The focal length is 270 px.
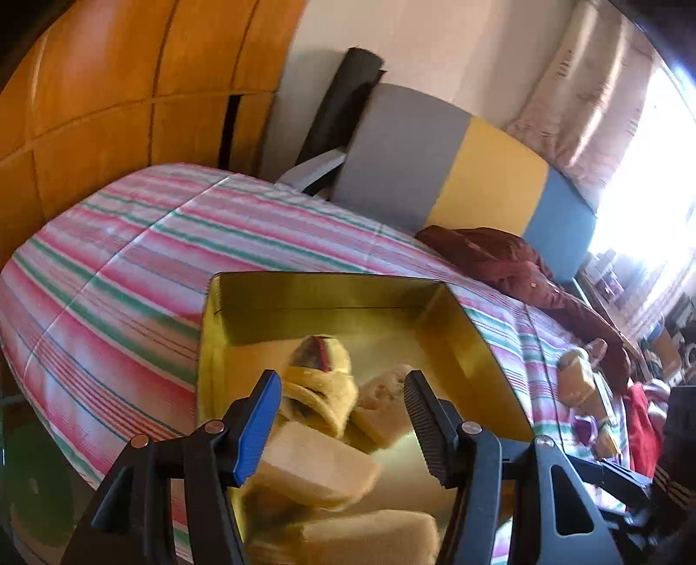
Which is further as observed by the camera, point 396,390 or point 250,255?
point 250,255

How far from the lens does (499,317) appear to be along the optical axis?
0.398 m

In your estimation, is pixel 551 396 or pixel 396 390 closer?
pixel 396 390

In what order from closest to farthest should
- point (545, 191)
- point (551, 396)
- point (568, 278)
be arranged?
point (551, 396) < point (545, 191) < point (568, 278)

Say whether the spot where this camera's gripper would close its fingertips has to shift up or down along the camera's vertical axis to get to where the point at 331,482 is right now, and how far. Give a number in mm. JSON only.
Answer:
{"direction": "down", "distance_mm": 65}

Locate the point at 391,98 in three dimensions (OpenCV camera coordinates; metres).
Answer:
(0.184, -0.757, 0.764)

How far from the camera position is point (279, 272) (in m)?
0.253

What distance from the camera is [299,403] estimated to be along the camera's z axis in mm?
181

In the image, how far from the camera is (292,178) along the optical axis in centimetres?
60.2

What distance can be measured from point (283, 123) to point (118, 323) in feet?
4.213

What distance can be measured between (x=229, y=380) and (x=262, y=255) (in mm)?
182

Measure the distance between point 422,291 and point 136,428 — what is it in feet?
1.101

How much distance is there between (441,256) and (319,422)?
0.405 meters

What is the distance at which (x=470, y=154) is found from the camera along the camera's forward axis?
2.567 ft

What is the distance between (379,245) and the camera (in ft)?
1.437

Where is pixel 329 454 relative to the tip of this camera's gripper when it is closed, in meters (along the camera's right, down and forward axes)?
(-0.007, 0.053, 0.008)

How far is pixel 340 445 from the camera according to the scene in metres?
0.144

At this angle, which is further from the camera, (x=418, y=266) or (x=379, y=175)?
(x=379, y=175)

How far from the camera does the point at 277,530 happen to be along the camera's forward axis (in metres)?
0.137

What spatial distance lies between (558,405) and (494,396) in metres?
0.193

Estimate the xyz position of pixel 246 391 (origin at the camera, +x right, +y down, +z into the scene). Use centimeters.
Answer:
(-8.1, 7.5, 21.1)

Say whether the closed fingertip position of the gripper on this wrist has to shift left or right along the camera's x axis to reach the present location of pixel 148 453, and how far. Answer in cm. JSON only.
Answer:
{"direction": "left", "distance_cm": 5.8}

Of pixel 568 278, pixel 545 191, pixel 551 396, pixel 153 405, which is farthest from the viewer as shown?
pixel 568 278

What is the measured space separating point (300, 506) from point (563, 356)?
1.610ft

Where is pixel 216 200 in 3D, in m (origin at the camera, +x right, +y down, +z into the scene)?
(-0.220, -0.182, 0.409)

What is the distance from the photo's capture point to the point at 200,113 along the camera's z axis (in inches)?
25.21

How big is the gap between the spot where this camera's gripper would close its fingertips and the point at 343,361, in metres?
0.075
